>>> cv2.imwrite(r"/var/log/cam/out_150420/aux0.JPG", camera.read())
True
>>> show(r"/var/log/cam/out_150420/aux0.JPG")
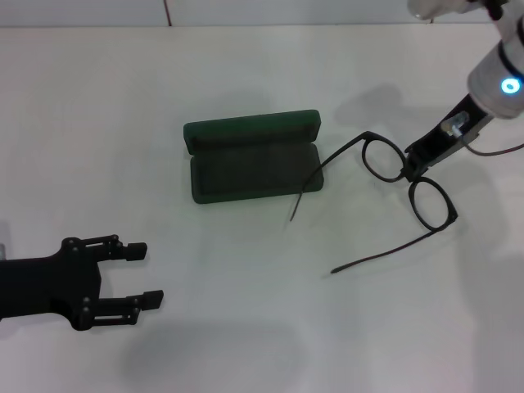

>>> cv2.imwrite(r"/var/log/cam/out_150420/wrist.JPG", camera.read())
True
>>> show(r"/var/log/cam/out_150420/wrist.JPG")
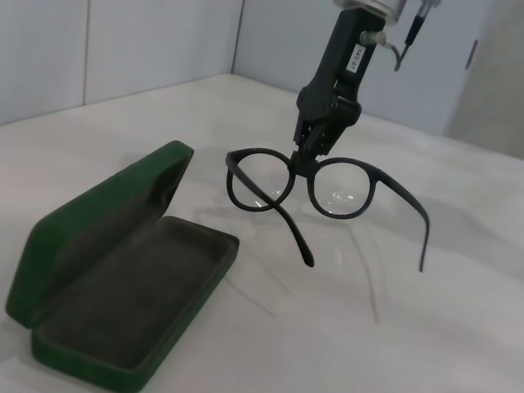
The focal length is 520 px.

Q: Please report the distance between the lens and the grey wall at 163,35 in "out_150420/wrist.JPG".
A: 28.5 inches
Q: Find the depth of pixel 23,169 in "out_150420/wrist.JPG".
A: 18.3 inches
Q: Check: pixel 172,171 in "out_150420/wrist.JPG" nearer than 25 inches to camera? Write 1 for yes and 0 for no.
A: 1
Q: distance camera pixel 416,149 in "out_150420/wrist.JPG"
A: 29.7 inches
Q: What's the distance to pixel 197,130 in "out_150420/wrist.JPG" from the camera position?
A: 25.4 inches
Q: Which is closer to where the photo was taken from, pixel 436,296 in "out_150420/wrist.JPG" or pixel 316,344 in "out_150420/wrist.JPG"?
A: Pixel 316,344 in "out_150420/wrist.JPG"
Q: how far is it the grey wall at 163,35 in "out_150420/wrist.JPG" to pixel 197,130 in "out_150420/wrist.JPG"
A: 6.7 inches
